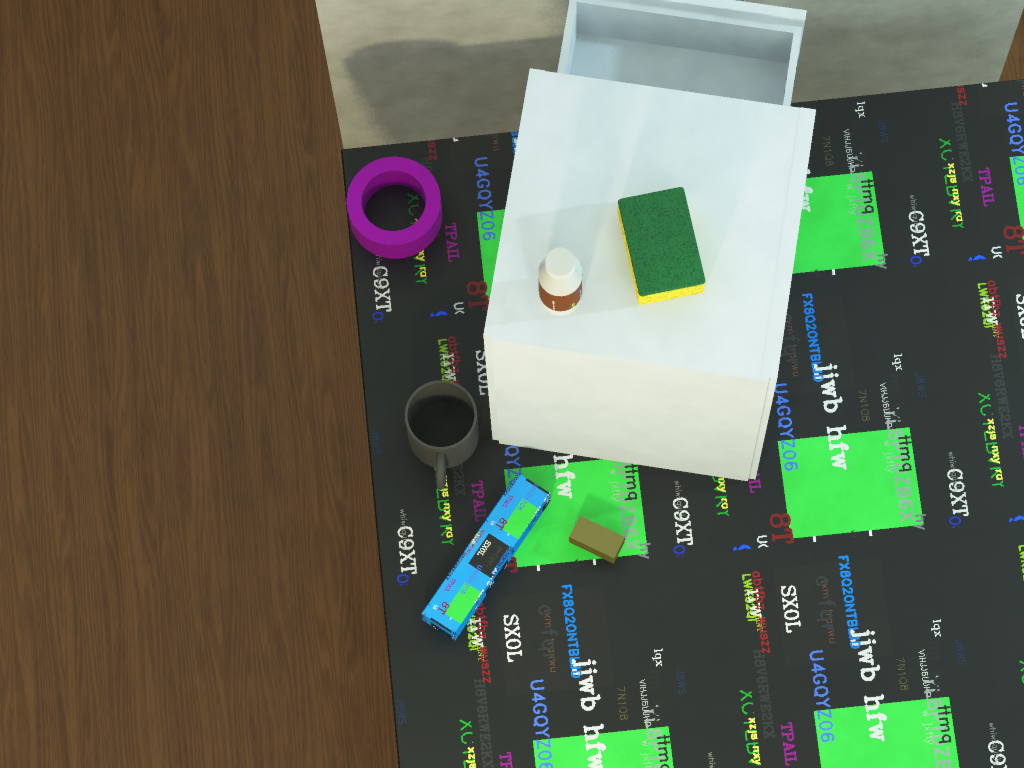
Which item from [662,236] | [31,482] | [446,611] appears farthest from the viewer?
[31,482]

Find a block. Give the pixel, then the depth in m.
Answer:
[596, 539], 3.564 m

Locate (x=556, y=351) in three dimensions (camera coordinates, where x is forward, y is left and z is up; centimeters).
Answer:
(325.1, -4.6, 3.4)

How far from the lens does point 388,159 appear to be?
368.1 centimetres

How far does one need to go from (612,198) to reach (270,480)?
4.294 feet

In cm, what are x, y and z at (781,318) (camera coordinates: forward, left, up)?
(324.9, -28.1, 6.8)

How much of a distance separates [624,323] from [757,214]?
185 millimetres

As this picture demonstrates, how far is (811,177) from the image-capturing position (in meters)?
3.716

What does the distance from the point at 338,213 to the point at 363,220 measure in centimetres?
93.7

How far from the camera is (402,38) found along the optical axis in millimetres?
3816

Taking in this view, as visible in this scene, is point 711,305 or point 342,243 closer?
point 711,305

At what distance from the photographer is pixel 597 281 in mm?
3265

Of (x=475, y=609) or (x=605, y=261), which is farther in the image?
(x=475, y=609)

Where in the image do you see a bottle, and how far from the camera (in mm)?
[560, 282], 3172 mm

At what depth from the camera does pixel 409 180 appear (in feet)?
12.130

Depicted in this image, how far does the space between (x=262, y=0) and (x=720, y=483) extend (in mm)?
1427

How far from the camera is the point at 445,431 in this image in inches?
142.83

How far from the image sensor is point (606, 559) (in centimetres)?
358.0

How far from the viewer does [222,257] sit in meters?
4.574
